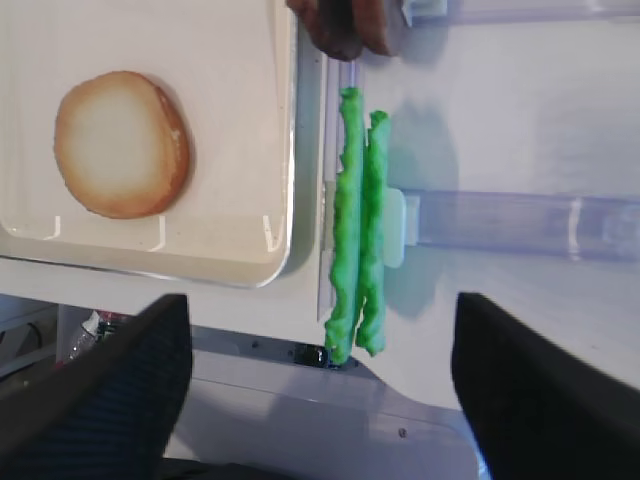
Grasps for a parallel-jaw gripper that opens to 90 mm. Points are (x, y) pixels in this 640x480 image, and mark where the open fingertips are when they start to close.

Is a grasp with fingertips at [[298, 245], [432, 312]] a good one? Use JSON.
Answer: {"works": true}

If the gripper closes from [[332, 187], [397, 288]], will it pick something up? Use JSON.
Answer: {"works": false, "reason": "slips"}

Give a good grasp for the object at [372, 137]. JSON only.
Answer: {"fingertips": [[322, 232], [414, 235]]}

